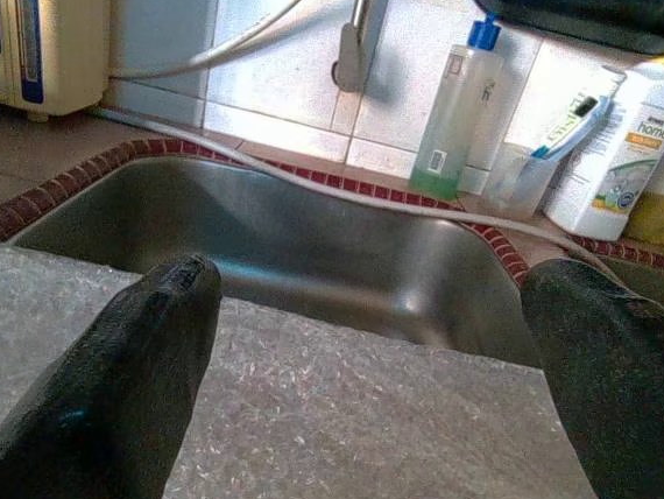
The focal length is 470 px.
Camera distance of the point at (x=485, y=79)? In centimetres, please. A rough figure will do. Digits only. 51
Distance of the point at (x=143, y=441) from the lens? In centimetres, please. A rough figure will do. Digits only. 7
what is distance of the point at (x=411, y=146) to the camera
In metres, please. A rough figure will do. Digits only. 0.60
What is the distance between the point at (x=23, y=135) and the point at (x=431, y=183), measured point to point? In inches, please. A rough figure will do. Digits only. 17
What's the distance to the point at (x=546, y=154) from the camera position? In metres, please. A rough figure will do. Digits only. 0.53
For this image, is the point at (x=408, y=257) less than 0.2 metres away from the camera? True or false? false
